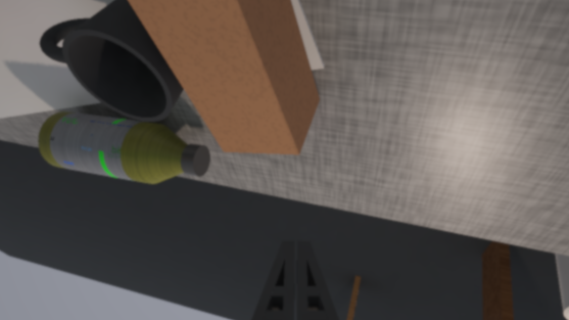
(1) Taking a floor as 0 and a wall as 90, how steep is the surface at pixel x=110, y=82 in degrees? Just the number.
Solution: 87
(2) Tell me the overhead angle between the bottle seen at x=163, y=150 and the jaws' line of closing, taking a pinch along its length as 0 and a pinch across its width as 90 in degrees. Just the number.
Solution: 8
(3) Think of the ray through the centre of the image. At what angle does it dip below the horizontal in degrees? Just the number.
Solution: 35
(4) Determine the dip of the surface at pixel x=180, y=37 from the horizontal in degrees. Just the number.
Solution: 0
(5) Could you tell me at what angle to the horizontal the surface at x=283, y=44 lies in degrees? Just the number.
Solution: 90
